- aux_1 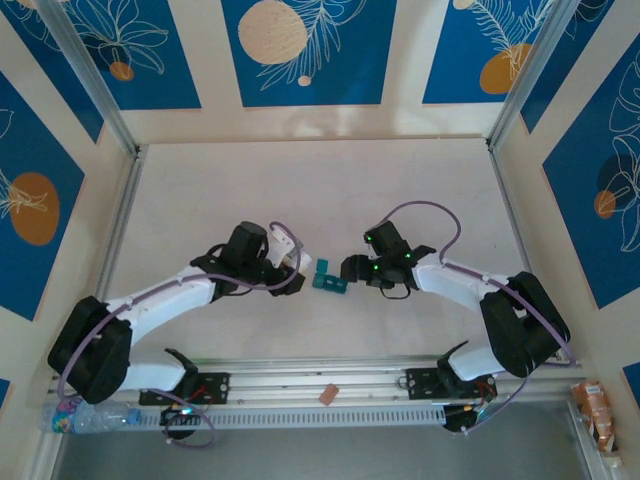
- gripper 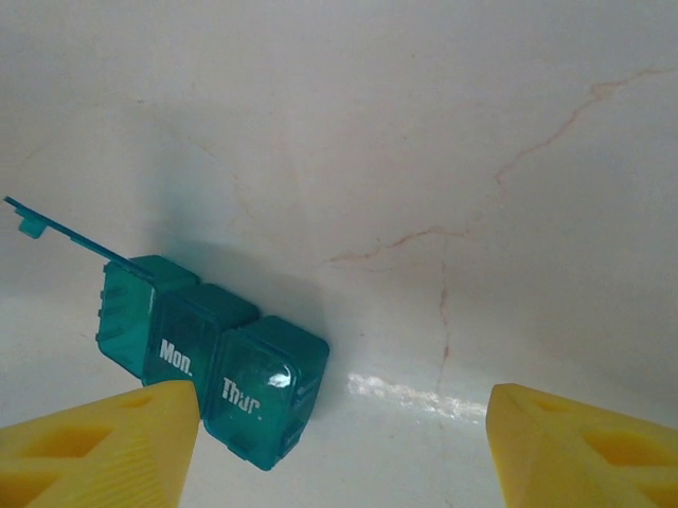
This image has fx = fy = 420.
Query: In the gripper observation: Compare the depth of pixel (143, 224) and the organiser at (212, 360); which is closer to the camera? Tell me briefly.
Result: That would be the organiser at (212, 360).
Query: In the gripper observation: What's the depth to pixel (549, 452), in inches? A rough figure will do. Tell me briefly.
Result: About 3 inches.
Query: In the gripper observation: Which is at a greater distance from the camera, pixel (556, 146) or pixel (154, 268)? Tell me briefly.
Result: Pixel (154, 268) is the more distant one.
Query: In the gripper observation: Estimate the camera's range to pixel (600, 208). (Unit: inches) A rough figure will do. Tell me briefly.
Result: Around 4 inches.
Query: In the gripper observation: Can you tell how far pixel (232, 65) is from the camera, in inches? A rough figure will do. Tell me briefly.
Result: Approximately 5 inches.
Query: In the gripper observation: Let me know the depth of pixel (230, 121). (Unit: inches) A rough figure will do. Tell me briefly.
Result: 6 inches or so.
